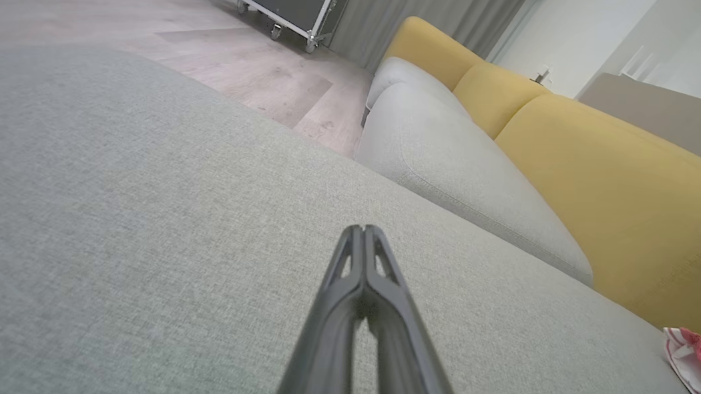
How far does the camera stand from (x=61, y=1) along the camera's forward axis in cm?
122.6

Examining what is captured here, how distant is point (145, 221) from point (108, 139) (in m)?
0.09

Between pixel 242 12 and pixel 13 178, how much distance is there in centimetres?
291.3

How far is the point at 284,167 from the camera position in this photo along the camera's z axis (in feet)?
1.00

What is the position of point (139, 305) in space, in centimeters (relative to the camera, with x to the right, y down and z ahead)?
(-9.6, 4.9, 14.7)

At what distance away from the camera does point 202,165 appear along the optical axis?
0.25m

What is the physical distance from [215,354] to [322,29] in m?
2.79

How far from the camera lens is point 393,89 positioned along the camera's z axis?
4.666ft

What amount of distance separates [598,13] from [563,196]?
1609 millimetres

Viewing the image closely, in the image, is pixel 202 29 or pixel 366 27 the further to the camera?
pixel 366 27

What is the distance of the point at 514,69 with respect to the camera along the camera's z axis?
103.01 inches

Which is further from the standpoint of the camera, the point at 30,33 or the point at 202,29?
the point at 202,29

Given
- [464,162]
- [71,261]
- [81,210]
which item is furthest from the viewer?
[464,162]

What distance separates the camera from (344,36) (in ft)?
11.16

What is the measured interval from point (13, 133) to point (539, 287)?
47.0 centimetres

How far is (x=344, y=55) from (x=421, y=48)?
1.14m

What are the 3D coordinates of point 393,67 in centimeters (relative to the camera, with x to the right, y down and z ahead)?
(27.0, -80.9, 205.0)

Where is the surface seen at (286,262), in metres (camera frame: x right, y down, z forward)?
(-0.041, 0.042, 0.207)

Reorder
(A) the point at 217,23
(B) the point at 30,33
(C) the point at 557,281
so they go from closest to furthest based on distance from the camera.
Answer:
(C) the point at 557,281, (B) the point at 30,33, (A) the point at 217,23

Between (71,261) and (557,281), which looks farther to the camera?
(557,281)

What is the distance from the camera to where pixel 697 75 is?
1381 mm

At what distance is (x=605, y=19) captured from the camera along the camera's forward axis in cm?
177.9

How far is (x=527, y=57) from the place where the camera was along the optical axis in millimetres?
2495
